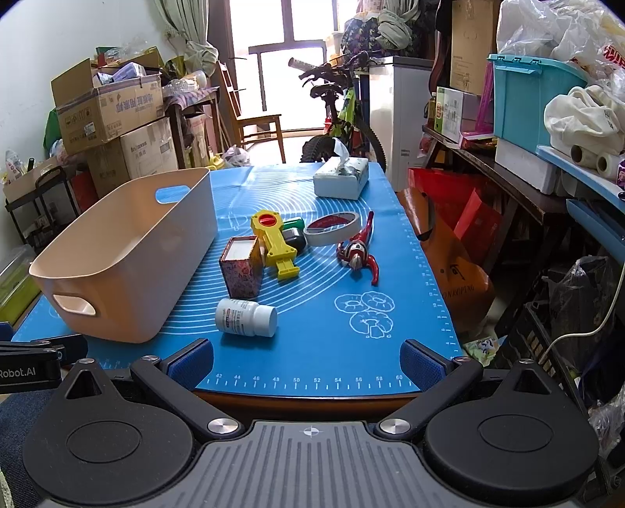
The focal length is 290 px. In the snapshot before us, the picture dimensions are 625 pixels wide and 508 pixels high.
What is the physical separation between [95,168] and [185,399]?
1418mm

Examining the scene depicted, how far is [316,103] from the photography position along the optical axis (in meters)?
3.013

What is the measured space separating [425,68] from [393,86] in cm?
22.3

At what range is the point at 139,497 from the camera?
0.107 ft

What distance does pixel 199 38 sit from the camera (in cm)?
148.3

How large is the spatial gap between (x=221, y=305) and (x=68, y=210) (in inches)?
51.03

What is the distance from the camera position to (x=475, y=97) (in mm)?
825

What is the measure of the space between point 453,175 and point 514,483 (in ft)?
4.301

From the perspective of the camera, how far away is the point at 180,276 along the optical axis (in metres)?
0.365

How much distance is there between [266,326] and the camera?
0.300 metres

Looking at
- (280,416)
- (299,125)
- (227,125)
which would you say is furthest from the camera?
(299,125)

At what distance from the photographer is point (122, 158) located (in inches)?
38.22

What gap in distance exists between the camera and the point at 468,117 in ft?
2.889

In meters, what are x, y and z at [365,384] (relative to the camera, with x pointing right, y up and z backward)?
(0.054, -0.106, -0.267)

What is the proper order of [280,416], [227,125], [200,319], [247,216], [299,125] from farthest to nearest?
1. [299,125]
2. [227,125]
3. [247,216]
4. [200,319]
5. [280,416]

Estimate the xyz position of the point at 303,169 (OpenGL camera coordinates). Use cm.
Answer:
(-1.7, 28.8, -76.1)

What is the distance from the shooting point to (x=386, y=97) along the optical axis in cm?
147.9

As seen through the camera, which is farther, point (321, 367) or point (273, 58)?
point (273, 58)

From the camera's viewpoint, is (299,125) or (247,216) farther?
(299,125)

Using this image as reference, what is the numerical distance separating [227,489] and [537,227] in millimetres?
1030

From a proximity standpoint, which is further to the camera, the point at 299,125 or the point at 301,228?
the point at 299,125

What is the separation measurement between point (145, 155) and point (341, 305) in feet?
4.018

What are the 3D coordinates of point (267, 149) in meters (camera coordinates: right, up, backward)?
(-0.404, 1.191, -2.577)
